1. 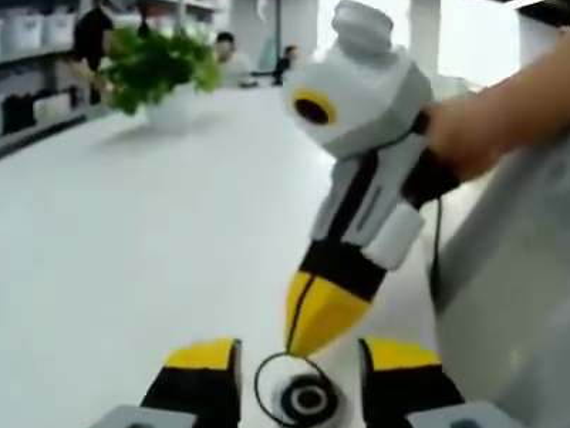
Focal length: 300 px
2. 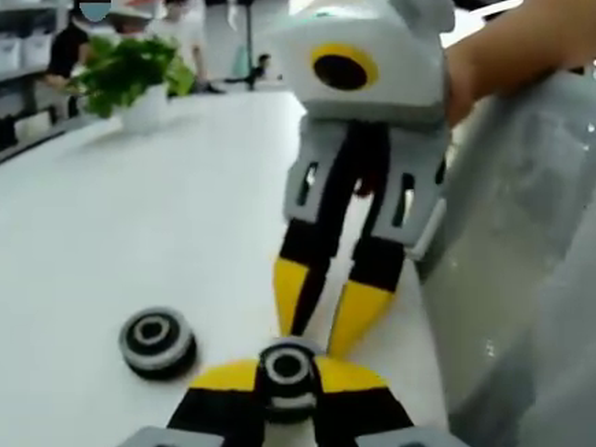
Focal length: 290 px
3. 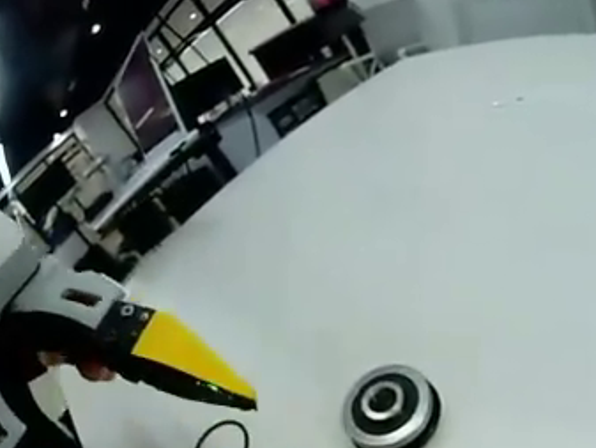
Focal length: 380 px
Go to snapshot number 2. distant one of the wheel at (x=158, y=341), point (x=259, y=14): point (x=259, y=14)
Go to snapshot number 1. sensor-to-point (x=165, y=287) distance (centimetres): 25.4
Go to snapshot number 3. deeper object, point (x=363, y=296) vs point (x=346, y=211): point (x=346, y=211)
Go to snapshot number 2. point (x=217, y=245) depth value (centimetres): 24.0
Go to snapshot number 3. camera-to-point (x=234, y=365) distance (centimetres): 24.8
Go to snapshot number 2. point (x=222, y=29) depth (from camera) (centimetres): 415.3
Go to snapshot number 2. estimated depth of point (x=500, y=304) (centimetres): 15.4
